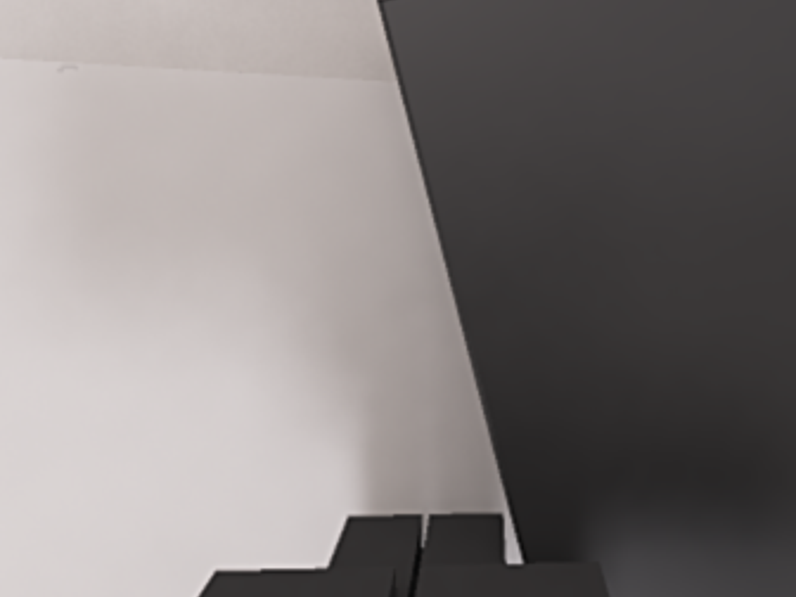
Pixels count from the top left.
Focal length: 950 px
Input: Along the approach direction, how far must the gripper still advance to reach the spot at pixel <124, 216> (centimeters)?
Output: 1.0 cm
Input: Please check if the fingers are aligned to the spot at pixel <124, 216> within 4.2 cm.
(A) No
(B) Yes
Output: A
